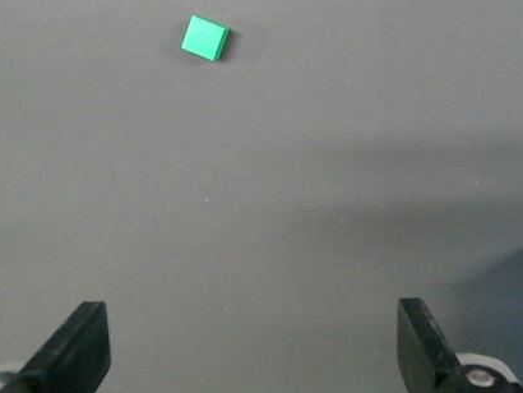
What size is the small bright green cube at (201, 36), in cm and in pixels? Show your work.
Physical span: about 4.0 cm
Endpoints: (186, 31), (223, 45)
Apparent span = sqrt((223 - 186)^2 + (45 - 31)^2) = 40 px
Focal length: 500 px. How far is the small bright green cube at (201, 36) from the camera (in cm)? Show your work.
Depth = focal length * physical span / apparent span = 500 * 4.0 / 40 = 50.0 cm
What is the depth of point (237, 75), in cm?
53.9
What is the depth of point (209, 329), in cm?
61.5
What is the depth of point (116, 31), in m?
0.534
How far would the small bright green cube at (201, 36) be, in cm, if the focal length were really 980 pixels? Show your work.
Depth = focal length * physical span / apparent span = 980 * 4.0 / 40 = 98.0 cm
